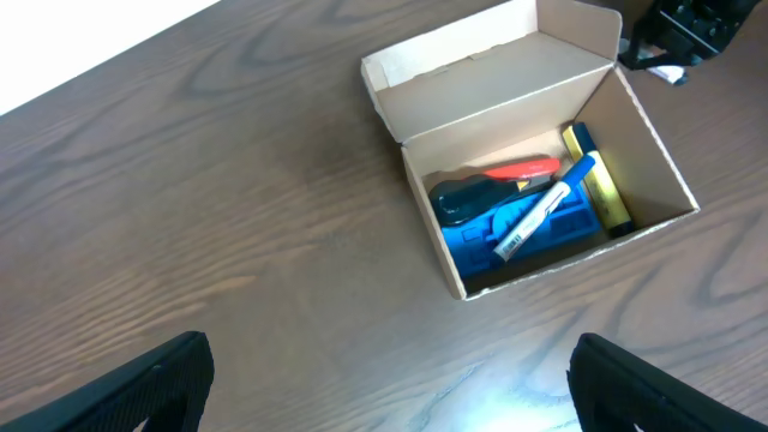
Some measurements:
Relative to the gripper, the blue marker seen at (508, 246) is on the right.
The gripper's remaining advance to be level with the blue marker is twenty-four centimetres.
Along where the gripper points, the separation between its tips and the blue case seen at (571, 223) is twenty-six centimetres.
The TCP must translate sideways to align with the blue case, by eighteen centimetres right.
